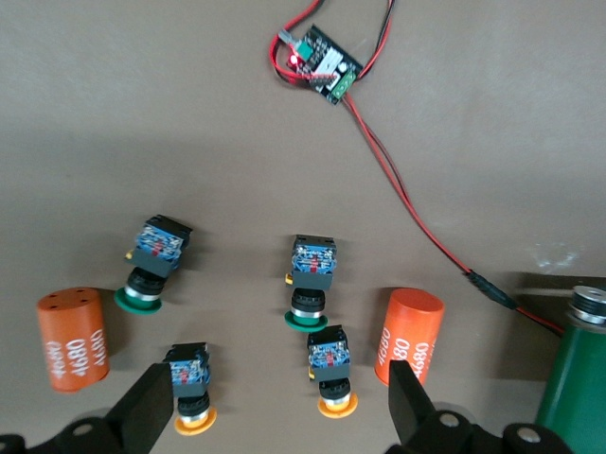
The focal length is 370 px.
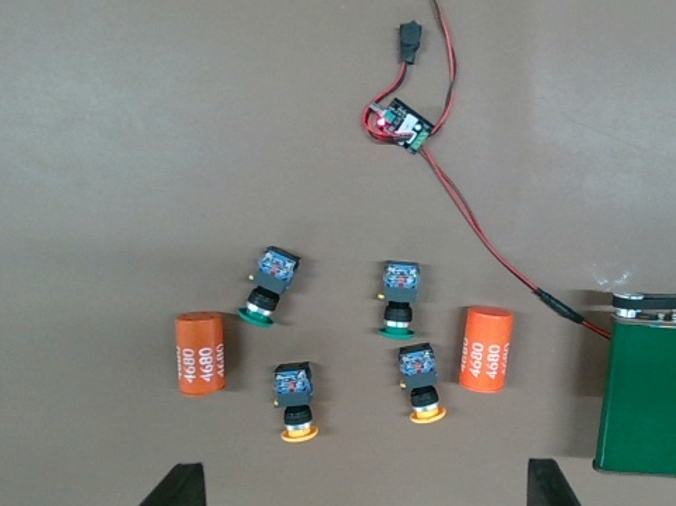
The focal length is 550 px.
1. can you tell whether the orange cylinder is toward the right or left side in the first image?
Left
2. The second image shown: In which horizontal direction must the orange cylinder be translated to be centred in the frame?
Left
